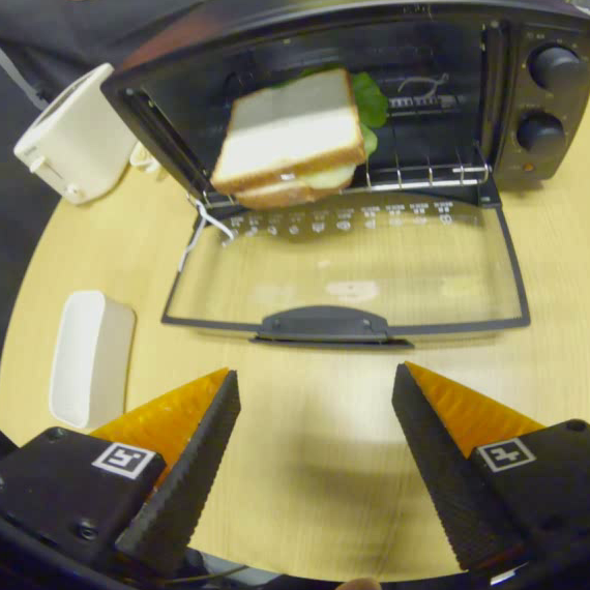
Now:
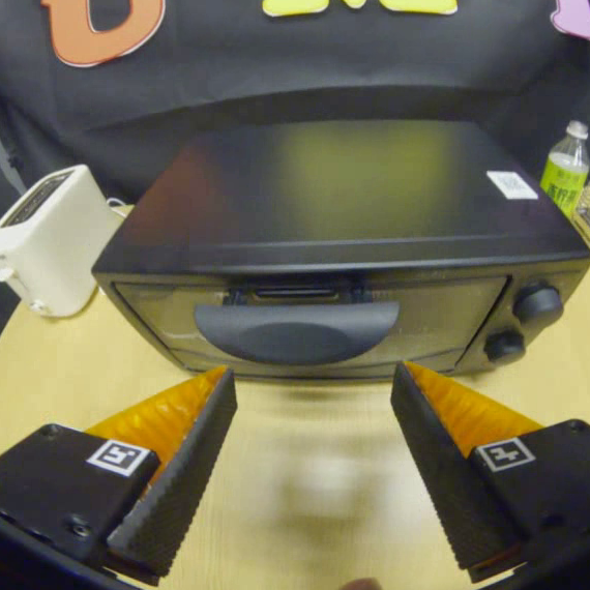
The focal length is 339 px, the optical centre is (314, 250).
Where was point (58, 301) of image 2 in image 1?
[90, 182]
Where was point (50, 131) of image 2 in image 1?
[71, 56]
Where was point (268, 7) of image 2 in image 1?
out of view
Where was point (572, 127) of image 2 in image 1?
out of view
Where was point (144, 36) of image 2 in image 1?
out of view
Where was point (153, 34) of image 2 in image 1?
out of view
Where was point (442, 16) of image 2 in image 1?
out of view
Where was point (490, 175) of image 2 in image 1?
out of view
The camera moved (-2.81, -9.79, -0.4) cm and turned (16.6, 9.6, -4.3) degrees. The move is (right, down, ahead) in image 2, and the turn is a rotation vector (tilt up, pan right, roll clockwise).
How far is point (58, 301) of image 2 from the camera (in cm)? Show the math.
Match in image 1: (90, 182)
Lens distortion: too large to triangulate
Estimated depth ≈ 35.2 cm
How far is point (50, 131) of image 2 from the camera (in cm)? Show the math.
Match in image 1: (71, 56)
Lens distortion: too large to triangulate
Estimated depth ≈ 51.5 cm
